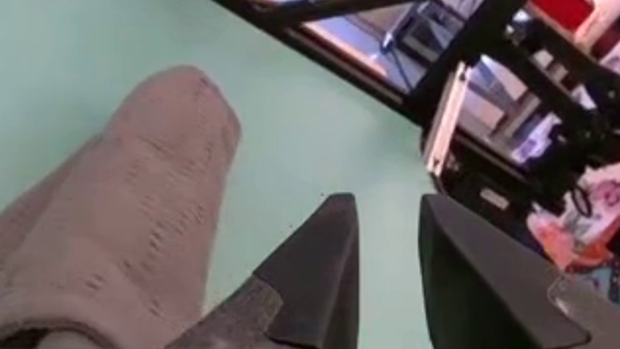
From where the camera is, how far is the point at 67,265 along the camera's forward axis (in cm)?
24.0

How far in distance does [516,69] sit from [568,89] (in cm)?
7.7

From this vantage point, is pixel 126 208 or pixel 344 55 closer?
pixel 126 208

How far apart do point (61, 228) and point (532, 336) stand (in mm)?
231

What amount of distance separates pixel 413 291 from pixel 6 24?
35.2 centimetres

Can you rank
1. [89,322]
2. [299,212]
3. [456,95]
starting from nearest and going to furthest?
[89,322], [299,212], [456,95]

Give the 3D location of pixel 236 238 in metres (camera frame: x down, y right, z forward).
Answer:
(0.040, -0.047, 0.414)

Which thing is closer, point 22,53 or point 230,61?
point 22,53

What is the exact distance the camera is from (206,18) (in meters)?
0.681

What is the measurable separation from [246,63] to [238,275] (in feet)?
1.035

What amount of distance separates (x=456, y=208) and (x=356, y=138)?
57.2cm

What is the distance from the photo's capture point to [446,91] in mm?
777

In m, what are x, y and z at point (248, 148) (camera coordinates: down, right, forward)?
(-0.022, -0.049, 0.513)

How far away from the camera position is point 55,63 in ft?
1.434

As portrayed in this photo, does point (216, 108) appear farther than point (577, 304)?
Yes

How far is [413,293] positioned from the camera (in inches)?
19.43

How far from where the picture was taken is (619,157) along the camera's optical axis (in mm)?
834

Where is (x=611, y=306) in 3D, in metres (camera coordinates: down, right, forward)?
(0.014, 0.032, 0.068)

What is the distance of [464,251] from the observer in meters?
0.082

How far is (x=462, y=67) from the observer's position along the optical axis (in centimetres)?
78.4

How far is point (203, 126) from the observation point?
14.80 inches

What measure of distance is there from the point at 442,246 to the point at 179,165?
0.866 feet

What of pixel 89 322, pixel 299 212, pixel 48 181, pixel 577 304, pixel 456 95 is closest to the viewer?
pixel 577 304
